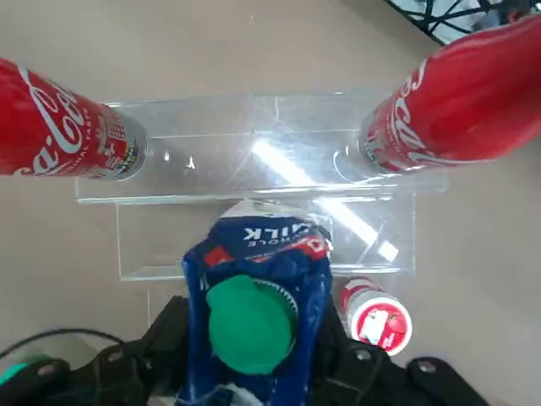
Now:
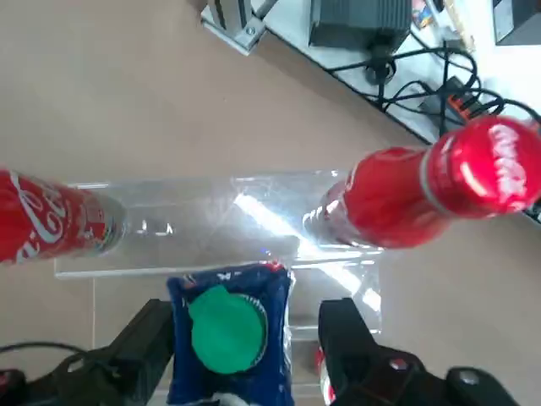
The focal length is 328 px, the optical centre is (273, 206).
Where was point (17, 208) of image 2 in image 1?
[30, 108]
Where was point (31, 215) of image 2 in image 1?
[46, 116]
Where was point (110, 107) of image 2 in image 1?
[123, 27]
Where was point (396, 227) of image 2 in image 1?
[483, 129]
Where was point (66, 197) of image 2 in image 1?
[83, 105]
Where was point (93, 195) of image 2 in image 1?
[111, 110]
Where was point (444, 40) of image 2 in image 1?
out of view
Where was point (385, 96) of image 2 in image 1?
[434, 13]
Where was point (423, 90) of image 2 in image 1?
[478, 6]
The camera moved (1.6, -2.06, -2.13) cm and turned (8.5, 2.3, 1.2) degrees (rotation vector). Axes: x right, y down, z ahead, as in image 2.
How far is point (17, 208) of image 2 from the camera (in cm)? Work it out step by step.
Match in image 1: (30, 108)
Lens distortion: small
With the camera's turn undone = (30, 108) rotated by (-8.5, -2.3, -1.2) degrees = (16, 162)
Shift in y = 162 - 208 = -46 px
Pixels from centre = 162 - 206 = -44 px
Depth = (focal length · move down - pixels from centre · move ahead) / shift = (328 · (-2.06) - (-44) · (-2.13)) / (-46) = (-675.68 - 93.72) / (-46) = -769.4 / (-46) = 16.7 cm
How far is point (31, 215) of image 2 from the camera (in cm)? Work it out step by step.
Match in image 1: (46, 116)
Lens distortion: small
With the camera's turn undone = (46, 116) rotated by (-8.5, -2.3, -1.2) degrees = (31, 170)
Shift in y = 170 - 215 = -45 px
Pixels from centre = 170 - 206 = -36 px
Depth = (focal length · move down - pixels from centre · move ahead) / shift = (328 · (-2.06) - (-36) · (-2.13)) / (-45) = (-675.68 - 76.68) / (-45) = -752.36 / (-45) = 16.7 cm
